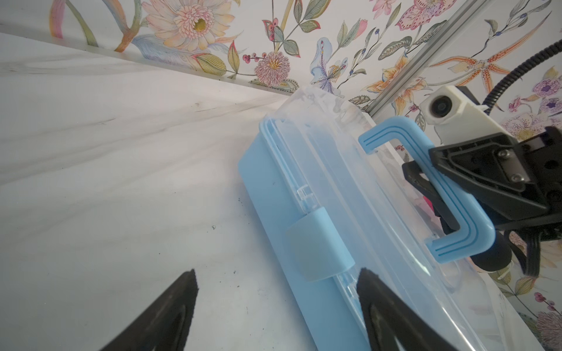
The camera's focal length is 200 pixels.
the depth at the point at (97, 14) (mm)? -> Close to 295mm.
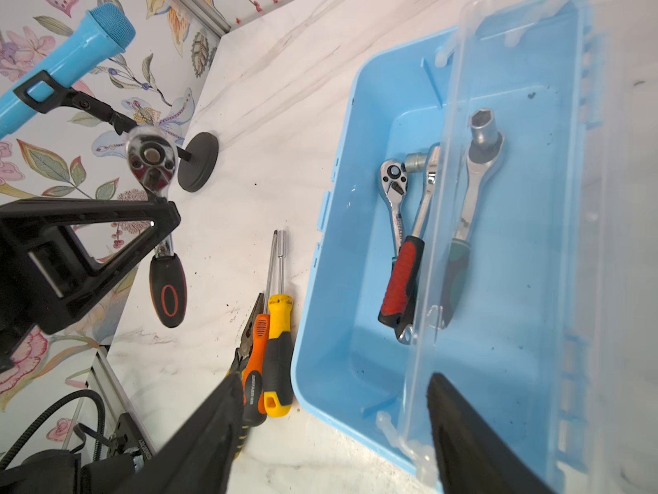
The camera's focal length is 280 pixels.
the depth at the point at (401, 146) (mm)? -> Close to 275mm.
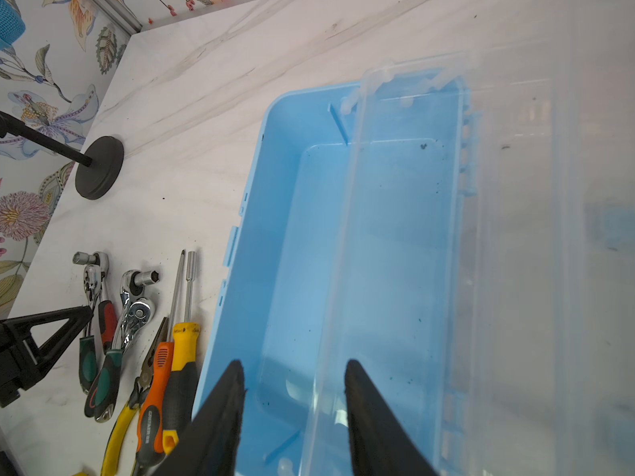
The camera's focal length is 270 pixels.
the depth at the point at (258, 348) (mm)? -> Close to 248mm.
